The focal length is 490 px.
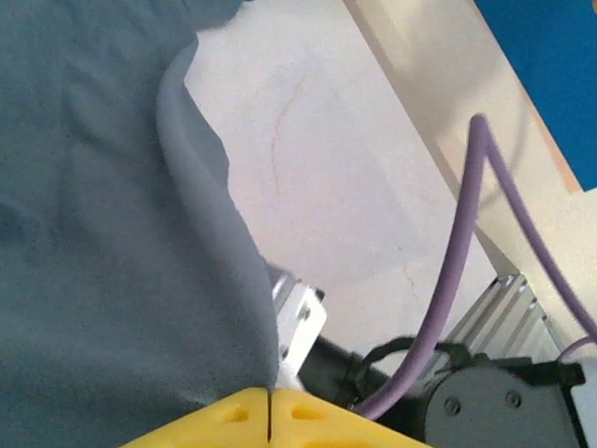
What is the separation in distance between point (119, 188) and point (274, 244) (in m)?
0.151

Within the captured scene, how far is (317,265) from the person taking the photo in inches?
18.06

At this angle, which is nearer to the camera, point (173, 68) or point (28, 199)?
point (28, 199)

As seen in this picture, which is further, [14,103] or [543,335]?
[543,335]

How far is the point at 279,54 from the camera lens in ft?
1.795

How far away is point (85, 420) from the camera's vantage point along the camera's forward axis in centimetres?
25.5

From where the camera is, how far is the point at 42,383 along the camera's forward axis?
0.814ft

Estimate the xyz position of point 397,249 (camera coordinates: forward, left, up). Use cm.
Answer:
(55.6, -11.1, -2.9)

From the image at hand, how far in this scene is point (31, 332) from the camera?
0.838ft

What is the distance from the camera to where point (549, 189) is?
685mm

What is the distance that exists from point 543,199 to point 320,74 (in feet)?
1.185

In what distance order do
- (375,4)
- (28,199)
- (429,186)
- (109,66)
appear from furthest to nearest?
1. (375,4)
2. (429,186)
3. (109,66)
4. (28,199)

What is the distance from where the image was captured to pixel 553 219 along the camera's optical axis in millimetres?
695

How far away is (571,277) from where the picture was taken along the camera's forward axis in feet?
2.311

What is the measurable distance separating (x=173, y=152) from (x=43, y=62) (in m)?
0.114

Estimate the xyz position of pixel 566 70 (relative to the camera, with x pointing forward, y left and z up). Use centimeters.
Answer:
(63.1, -33.5, 19.1)

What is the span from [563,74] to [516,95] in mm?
58
